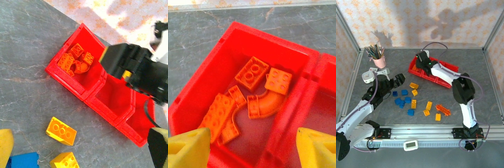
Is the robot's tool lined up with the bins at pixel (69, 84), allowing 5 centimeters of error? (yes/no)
no

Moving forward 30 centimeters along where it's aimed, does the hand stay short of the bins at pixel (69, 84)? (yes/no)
no

